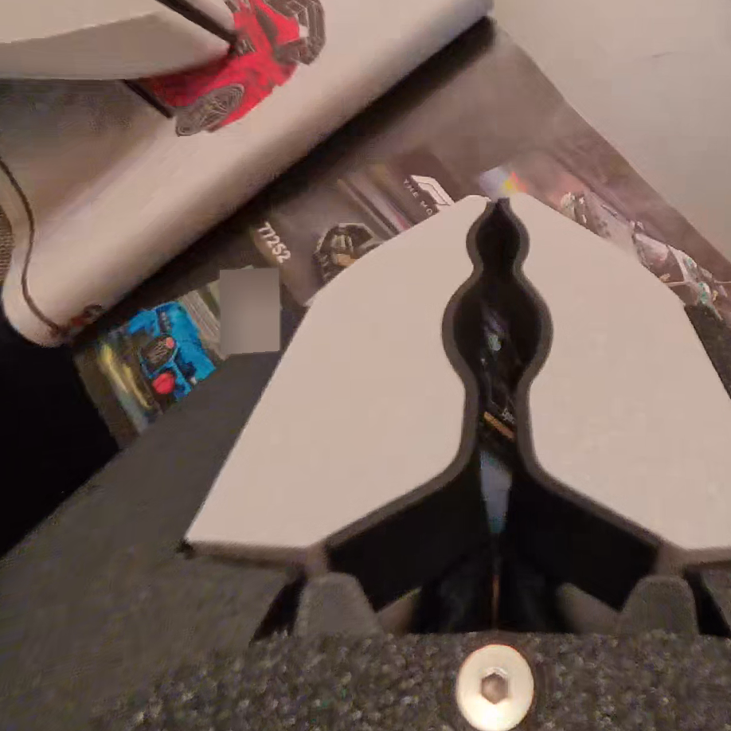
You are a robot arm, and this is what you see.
Operator: I'm trying to tell which is farther from the camera, the spot at column 496, row 389 or the spot at column 611, row 650. Tell me briefly.
Robot: That's the spot at column 496, row 389.
Operator: The spot at column 496, row 389 and the spot at column 207, row 540: distance? A rough figure will do. Tell me briefly.
Robot: It's about 7 cm.
Operator: How far is the spot at column 451, row 9 to the spot at column 611, row 650? A rough figure will do. Tell me briefly.
Robot: About 13 cm, straight-line.
